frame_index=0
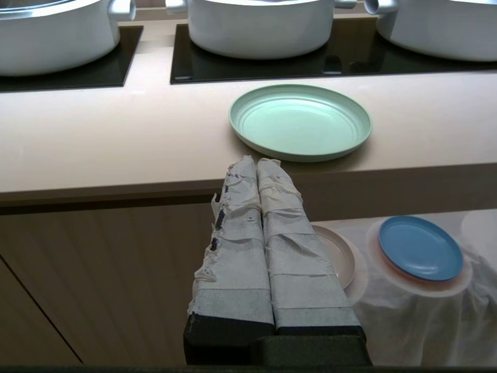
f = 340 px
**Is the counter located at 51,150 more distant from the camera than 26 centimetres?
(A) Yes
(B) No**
A

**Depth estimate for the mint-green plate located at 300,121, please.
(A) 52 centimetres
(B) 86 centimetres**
A

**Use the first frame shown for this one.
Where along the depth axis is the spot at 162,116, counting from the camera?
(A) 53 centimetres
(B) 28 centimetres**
A

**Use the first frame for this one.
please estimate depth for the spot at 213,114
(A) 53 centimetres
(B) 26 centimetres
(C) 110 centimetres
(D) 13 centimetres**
A

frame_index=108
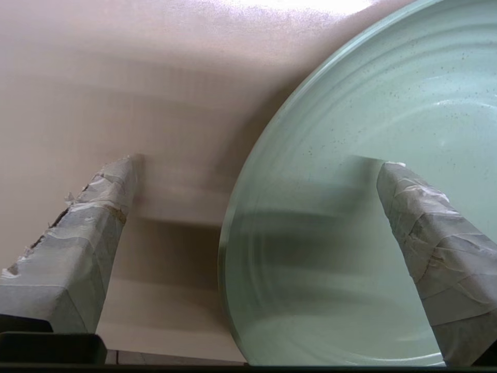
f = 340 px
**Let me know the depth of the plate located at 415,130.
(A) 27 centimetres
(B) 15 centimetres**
B

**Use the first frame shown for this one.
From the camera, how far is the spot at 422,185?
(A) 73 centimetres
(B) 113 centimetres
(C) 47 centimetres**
C

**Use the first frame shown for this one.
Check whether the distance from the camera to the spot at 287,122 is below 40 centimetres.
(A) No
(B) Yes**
A

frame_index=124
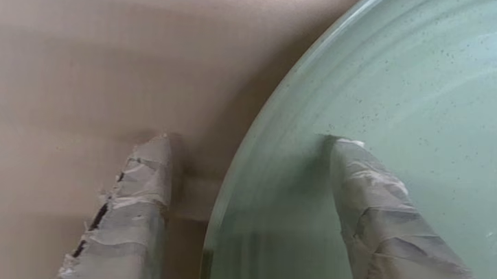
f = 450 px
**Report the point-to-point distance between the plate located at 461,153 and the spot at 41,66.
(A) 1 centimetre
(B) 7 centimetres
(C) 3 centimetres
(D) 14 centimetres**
D

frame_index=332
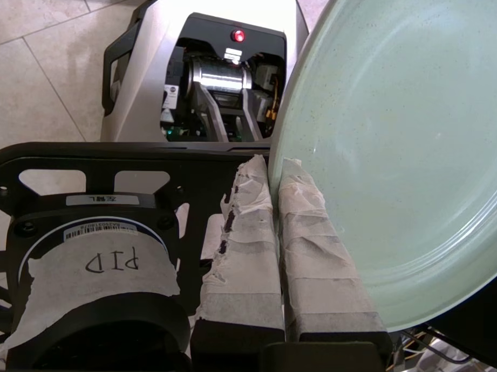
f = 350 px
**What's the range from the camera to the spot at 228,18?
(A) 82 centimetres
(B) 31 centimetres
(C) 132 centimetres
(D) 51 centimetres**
A

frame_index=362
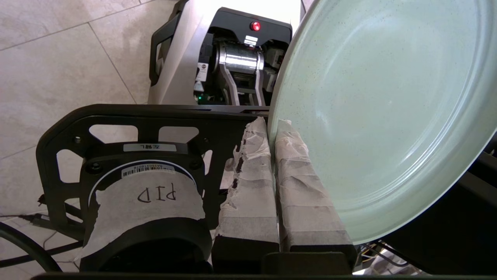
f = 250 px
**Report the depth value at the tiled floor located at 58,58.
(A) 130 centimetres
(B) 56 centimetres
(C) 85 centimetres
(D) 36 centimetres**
C

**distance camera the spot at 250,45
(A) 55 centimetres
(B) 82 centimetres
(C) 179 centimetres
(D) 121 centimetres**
B

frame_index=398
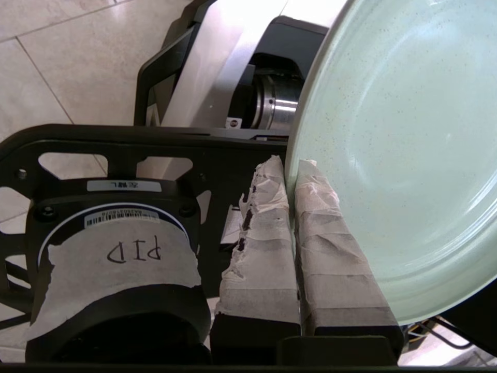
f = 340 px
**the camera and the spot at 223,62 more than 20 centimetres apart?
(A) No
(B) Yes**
B

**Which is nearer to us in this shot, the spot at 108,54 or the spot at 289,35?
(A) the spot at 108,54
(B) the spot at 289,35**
B

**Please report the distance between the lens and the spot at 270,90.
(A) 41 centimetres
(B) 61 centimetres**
B

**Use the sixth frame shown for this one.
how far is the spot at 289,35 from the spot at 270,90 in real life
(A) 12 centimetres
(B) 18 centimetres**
A

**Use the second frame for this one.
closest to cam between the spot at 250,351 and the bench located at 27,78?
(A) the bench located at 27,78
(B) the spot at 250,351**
A

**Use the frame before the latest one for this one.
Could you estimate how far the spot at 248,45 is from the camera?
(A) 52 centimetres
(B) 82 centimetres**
B

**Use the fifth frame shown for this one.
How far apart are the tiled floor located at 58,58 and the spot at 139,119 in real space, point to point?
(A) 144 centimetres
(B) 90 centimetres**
B

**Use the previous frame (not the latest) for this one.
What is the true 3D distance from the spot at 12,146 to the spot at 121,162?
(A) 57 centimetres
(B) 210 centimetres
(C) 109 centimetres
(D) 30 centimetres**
C

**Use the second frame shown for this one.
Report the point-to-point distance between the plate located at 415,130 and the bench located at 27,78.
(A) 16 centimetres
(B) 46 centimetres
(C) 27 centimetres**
A

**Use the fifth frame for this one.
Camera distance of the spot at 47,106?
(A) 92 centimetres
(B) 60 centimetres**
A

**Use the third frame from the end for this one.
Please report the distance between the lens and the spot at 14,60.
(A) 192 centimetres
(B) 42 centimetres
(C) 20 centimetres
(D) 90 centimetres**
D

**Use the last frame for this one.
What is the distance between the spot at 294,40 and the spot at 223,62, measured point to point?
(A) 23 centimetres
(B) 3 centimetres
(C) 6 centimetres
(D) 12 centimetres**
D

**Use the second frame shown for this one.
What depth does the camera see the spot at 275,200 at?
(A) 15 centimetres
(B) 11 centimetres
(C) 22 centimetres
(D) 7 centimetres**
A

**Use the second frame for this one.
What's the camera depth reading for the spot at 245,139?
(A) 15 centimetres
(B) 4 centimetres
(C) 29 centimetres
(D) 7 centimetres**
A

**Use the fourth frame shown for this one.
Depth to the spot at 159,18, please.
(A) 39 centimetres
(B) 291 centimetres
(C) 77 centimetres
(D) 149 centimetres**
C

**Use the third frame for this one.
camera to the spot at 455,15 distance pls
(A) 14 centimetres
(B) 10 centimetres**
A

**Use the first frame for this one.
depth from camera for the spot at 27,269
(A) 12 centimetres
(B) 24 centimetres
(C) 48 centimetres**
C

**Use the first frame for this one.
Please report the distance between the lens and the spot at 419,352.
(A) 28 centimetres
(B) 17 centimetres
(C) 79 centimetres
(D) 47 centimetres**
C

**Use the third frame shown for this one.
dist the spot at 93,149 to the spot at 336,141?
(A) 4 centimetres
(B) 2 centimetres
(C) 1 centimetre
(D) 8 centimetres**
D

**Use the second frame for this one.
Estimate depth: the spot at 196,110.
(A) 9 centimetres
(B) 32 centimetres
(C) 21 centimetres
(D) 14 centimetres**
D

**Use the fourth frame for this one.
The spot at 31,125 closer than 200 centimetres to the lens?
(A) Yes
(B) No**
A

